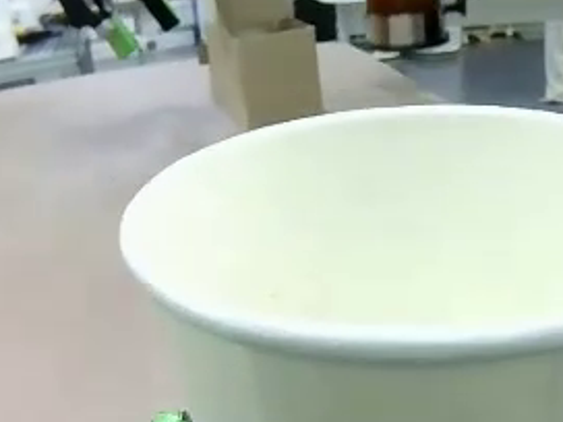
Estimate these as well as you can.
which nearer the surface at <38, 46> or the surface at <394, 369>	The surface at <394, 369>.
the surface at <129, 79> distance from lens	1.040 m.
the surface at <67, 296> vs the surface at <183, 152> nearer	The surface at <67, 296>.
lens-to-surface at <108, 172> distance	0.660 m.
distance between the surface at <67, 296> and the surface at <183, 152>	0.273 m.
depth at the surface at <284, 197>	0.129 m.
